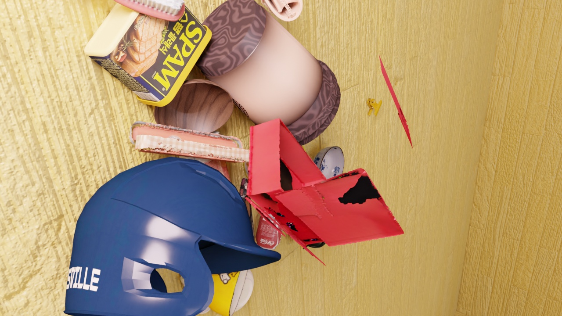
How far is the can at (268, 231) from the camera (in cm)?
86.1
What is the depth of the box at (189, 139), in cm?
60.9
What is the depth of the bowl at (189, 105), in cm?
61.7
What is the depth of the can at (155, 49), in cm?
53.9
